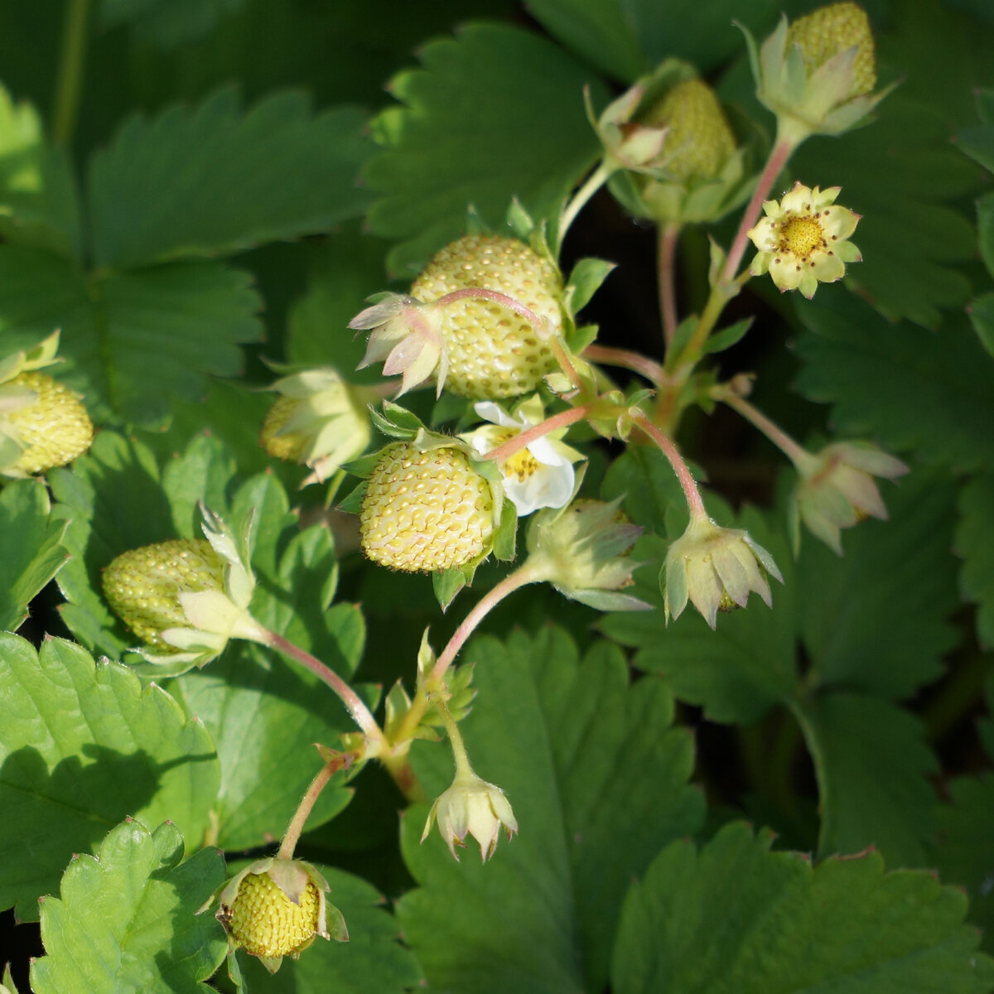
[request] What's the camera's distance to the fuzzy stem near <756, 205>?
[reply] 0.208 metres
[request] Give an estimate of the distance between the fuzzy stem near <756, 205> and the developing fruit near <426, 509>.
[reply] 0.064 metres
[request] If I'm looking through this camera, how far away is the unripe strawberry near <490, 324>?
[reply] 0.200 metres
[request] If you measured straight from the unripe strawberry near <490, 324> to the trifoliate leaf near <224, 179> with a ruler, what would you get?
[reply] 0.108 metres
